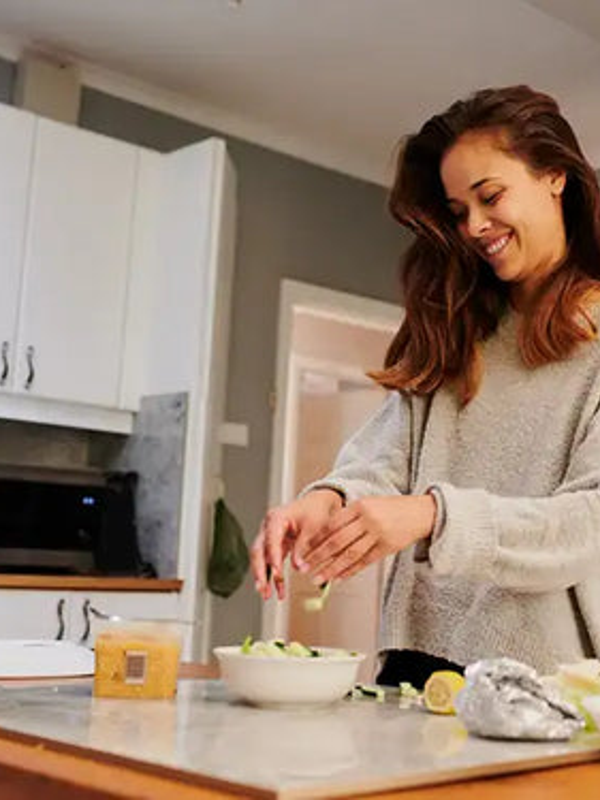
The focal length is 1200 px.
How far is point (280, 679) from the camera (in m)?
1.051
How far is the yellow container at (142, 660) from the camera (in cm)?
113.8
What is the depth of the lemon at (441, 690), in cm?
106.0
